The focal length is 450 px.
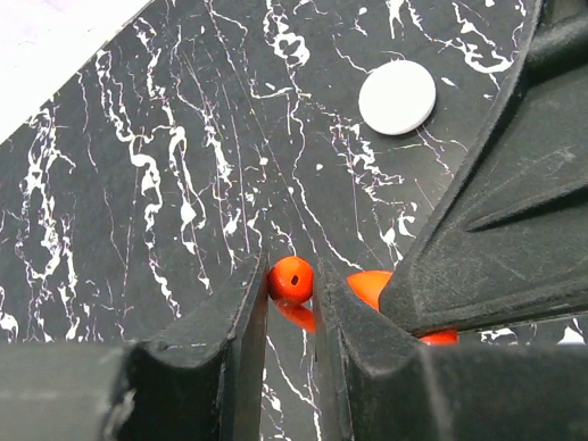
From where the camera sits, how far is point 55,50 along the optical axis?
1.661 feet

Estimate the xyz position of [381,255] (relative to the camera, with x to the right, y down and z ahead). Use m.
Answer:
(0.055, 0.022, 0.281)

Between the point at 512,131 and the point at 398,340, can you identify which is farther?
the point at 512,131

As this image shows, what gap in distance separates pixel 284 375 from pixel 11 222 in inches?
15.00

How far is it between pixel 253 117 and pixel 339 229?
0.125 m

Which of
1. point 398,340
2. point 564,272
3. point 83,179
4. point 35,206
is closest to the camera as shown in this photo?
point 398,340

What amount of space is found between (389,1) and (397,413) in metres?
0.338

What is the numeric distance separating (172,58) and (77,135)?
0.454 ft

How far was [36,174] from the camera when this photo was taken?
492 mm

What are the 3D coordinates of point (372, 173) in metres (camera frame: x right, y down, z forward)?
(0.052, -0.032, 0.297)

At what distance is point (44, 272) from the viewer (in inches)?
17.44

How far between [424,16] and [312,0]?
0.101 m

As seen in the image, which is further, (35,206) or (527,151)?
(35,206)

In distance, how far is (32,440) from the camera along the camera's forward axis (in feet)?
0.099

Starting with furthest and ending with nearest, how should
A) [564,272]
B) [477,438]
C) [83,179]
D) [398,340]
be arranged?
[83,179] → [564,272] → [398,340] → [477,438]

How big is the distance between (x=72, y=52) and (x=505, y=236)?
54.2 centimetres

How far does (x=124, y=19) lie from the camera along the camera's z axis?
0.483 m

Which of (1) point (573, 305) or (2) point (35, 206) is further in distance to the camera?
(2) point (35, 206)

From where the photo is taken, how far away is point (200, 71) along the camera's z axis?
403mm

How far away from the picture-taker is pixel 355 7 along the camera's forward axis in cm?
33.6

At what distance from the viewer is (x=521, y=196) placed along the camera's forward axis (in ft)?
0.368

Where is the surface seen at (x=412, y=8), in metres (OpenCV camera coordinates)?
(0.084, -0.151, 0.312)

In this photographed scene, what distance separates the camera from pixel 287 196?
325mm
